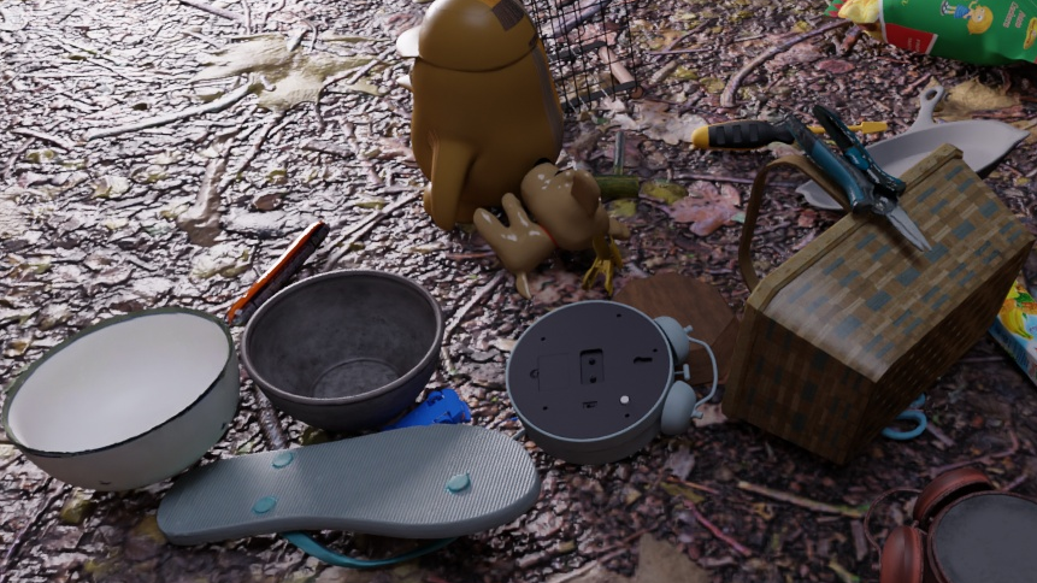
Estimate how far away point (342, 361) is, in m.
0.795
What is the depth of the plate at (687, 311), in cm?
90.4
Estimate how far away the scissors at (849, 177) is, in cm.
79.4
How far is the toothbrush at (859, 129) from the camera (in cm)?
111.1
